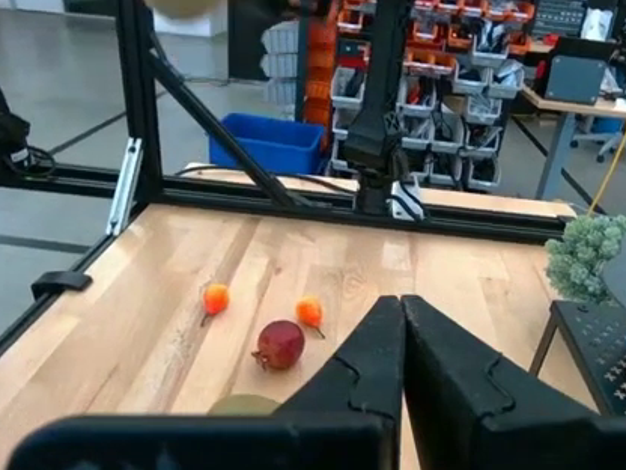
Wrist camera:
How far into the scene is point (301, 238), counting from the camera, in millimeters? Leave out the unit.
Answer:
737
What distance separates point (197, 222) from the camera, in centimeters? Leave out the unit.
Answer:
76.1
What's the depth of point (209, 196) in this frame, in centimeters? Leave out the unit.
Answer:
80.3
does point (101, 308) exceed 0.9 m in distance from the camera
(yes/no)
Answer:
no
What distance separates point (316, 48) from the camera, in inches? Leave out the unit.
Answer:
105.5
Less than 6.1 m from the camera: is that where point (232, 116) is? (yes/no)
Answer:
yes
